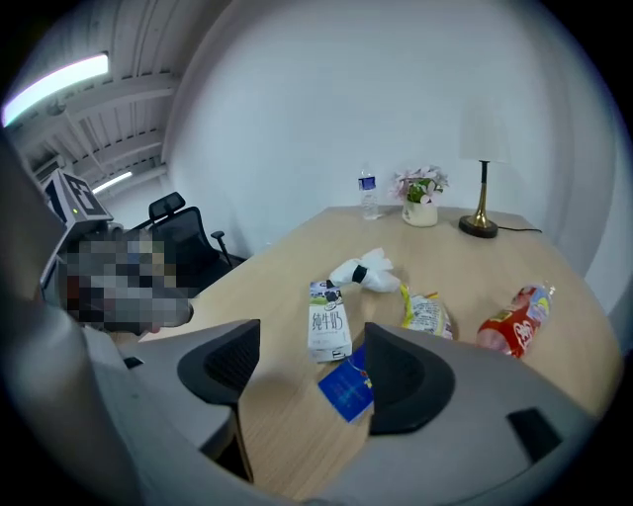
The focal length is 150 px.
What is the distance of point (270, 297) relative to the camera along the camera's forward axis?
0.297 meters

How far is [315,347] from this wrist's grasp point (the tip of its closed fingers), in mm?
72

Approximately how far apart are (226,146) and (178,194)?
1.978ft

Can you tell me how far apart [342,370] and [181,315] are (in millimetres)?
179

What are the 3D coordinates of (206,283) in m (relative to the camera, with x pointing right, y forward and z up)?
(-0.861, 1.042, -0.258)

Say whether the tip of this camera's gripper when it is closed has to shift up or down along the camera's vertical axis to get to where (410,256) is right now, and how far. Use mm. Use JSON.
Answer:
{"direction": "up", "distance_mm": 41}

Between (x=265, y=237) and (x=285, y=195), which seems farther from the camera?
(x=265, y=237)

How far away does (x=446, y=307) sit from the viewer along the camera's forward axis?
17.8 cm

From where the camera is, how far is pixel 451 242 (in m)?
0.308

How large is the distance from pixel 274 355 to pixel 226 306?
0.176m

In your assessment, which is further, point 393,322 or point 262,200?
point 262,200

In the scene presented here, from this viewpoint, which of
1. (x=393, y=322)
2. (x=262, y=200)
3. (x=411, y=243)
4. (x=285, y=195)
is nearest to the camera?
(x=393, y=322)

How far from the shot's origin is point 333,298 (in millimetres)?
210

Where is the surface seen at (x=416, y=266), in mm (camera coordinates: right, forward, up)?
(217, 275, -32)

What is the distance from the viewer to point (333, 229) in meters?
0.543

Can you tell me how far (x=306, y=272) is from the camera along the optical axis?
1.153ft

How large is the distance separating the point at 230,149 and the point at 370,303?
58.61 inches

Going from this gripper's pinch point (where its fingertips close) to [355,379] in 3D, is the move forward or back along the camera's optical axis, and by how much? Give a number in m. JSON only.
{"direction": "forward", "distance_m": 0.024}

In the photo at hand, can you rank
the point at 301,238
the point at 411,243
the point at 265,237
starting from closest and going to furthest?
the point at 411,243 < the point at 301,238 < the point at 265,237

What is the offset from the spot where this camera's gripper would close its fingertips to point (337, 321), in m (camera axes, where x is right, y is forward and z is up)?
(0.037, 0.067, -0.034)

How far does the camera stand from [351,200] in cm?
75.8

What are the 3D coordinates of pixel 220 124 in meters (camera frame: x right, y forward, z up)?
(-0.821, 0.948, 1.125)

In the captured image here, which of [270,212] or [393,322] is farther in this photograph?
[270,212]

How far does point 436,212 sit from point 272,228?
3.710 ft

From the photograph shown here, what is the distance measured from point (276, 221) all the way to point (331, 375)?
1.144 m

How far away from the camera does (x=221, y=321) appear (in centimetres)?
25.9

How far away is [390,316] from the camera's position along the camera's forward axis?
7.88 inches
